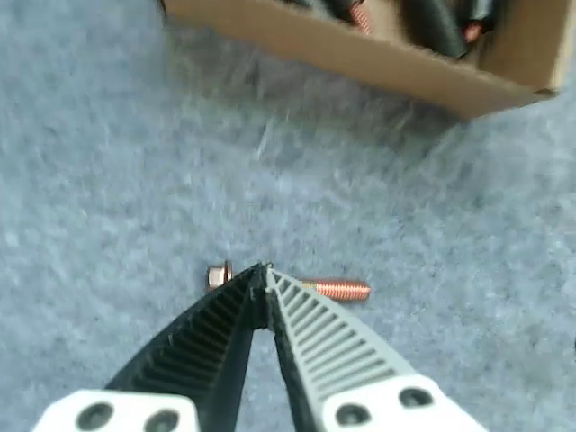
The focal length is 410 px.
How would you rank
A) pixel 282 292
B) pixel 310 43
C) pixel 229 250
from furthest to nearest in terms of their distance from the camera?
pixel 229 250
pixel 310 43
pixel 282 292

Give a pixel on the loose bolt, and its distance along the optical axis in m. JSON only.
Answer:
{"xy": [335, 288], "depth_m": 0.183}

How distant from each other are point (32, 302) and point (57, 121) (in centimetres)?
7.5

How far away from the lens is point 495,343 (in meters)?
0.205

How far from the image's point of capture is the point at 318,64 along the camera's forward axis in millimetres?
178

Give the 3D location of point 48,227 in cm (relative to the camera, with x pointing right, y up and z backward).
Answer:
(-9.8, -0.5, -16.7)

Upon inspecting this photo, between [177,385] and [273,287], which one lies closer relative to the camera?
[177,385]

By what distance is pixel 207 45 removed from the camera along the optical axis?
173 mm

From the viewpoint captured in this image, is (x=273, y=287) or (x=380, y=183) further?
(x=380, y=183)

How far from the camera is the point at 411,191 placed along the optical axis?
0.627ft

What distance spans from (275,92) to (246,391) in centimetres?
13.6

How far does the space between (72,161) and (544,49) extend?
189mm

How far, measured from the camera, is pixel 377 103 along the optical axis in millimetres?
186

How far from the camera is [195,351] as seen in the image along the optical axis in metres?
0.092

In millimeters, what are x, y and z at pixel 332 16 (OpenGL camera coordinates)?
(18, 83, -170)

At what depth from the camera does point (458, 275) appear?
198mm

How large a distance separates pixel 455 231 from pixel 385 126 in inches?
2.41

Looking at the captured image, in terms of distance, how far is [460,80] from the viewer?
152 millimetres
